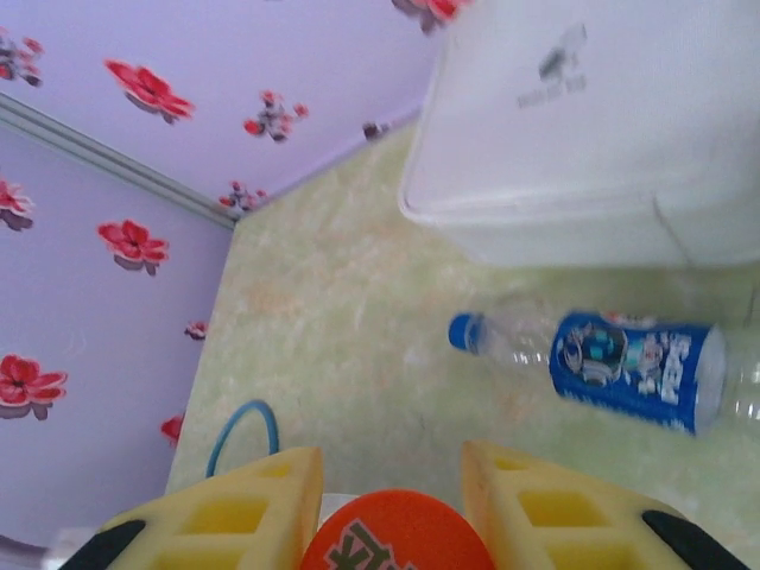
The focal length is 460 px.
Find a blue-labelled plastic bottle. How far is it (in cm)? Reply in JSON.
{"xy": [673, 374], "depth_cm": 23.1}
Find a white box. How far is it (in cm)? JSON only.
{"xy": [589, 131], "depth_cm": 27.6}
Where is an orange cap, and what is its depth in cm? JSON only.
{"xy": [394, 529], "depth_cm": 6.3}
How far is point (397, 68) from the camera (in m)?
0.56
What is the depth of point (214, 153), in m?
0.76
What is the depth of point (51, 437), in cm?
67.1
